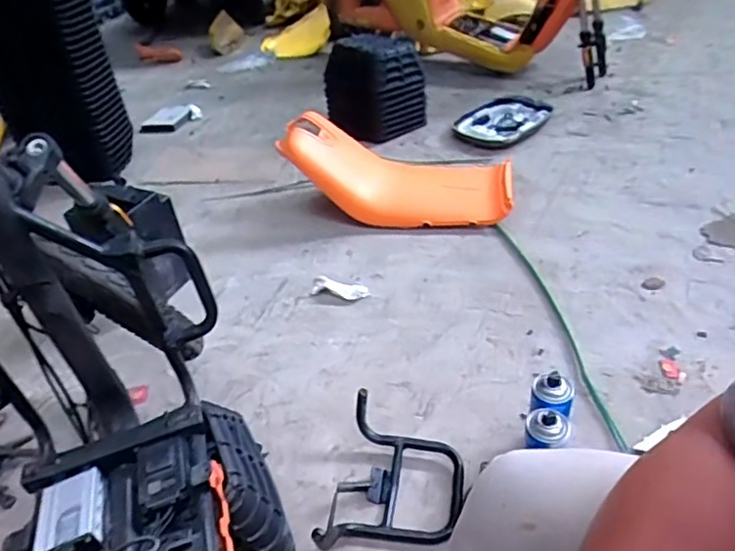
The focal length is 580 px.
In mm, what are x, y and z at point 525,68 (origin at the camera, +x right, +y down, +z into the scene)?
(512, -670, 1867)

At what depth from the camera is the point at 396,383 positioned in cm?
116.3

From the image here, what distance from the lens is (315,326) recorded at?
4.218ft

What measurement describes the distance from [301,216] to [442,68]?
740 mm

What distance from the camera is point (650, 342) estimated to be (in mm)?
1152

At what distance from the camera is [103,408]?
766 millimetres

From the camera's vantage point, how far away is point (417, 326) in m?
1.264

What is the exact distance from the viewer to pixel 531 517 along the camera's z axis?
1.222 ft

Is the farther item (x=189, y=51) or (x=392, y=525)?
(x=189, y=51)

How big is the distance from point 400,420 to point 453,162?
2.711ft

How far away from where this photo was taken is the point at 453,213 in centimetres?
144.7

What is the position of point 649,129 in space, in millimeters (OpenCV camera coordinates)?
(831, -431, 1697)

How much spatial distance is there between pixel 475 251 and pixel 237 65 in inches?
50.10

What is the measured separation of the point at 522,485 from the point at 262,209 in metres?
1.312

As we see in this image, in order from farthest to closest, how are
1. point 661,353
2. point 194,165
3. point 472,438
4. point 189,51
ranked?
point 189,51 > point 194,165 > point 661,353 > point 472,438

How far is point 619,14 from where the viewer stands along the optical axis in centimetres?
204.5

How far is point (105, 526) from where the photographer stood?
0.679m

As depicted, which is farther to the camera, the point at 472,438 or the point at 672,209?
the point at 672,209

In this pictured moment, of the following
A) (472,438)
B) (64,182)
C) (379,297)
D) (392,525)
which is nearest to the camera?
(64,182)

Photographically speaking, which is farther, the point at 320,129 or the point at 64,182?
the point at 320,129

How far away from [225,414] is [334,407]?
0.280m

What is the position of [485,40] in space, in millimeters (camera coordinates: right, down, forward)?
(347, -692, 1694)

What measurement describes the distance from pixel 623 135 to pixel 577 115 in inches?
5.69
